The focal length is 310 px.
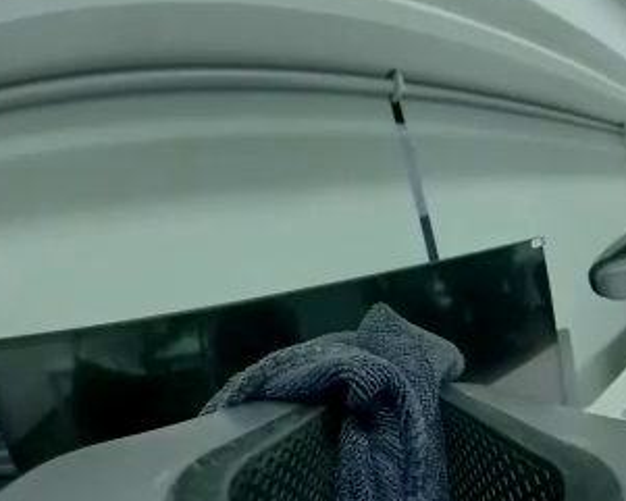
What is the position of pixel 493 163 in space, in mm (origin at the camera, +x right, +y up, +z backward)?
(619, 305, -941)

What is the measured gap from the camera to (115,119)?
0.669 m

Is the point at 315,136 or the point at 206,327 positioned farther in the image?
the point at 315,136

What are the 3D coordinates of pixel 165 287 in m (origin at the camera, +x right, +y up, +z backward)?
(-0.306, -0.078, -0.641)

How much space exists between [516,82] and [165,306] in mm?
1313

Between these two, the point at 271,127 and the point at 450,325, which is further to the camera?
the point at 271,127

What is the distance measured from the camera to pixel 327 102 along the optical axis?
2.684ft

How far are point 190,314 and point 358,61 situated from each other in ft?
2.677

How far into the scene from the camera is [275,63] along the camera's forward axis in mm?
755

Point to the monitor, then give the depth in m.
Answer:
(252, 337), 0.256 m

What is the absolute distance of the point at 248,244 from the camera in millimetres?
701

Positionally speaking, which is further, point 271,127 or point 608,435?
point 271,127

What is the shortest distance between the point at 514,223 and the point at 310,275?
723 mm

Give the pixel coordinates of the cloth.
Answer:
(394, 495)

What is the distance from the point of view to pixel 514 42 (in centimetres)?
80.1

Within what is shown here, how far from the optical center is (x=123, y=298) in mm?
616

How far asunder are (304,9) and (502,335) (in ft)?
2.423

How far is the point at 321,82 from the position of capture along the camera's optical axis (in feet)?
2.592

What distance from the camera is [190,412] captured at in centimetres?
23.4
